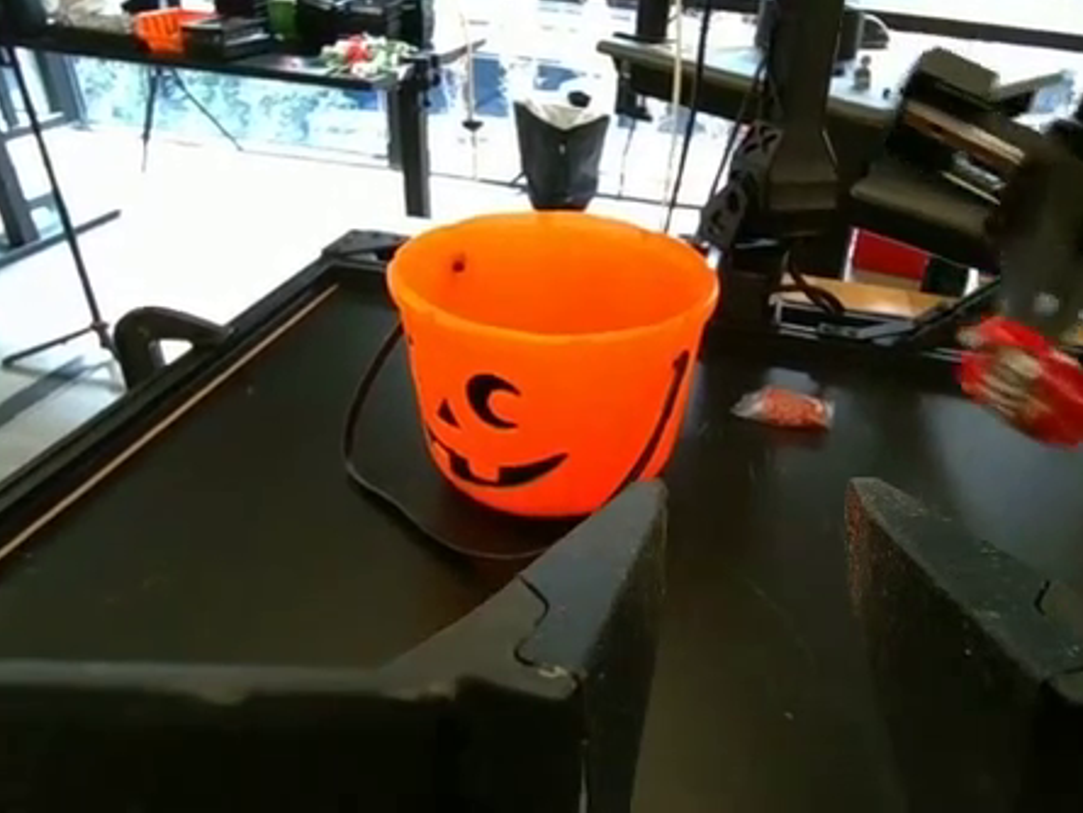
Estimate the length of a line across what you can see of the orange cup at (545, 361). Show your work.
Actual span ≈ 15.4 cm
Opposite edges: (417, 393), (703, 323)
Span in pixels = √((703 - 417)² + (393 - 323)²) = 294 px
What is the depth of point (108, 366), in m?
2.023
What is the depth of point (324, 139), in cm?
350.5
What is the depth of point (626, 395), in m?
0.395
